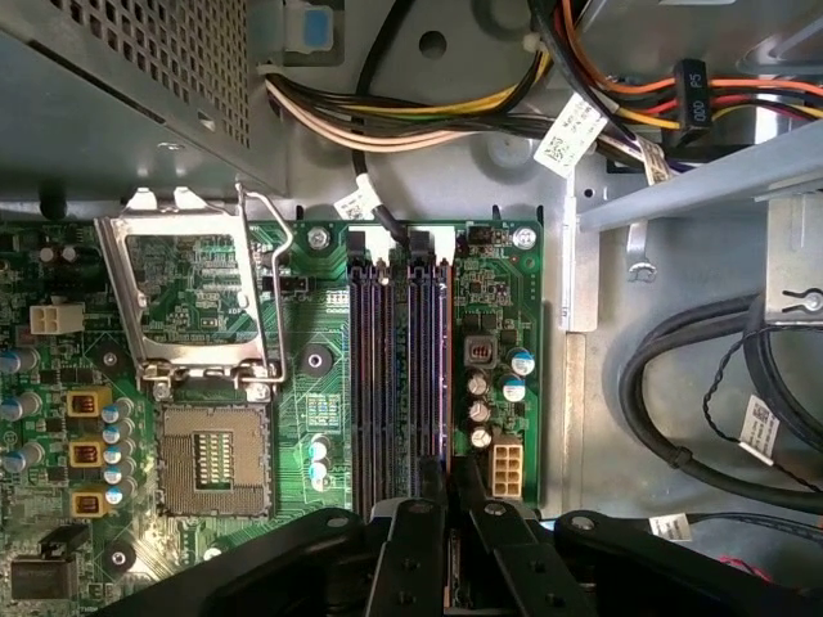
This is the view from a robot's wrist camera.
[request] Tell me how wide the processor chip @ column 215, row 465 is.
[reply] 3.9 cm
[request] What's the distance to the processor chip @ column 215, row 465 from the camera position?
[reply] 18.3 cm
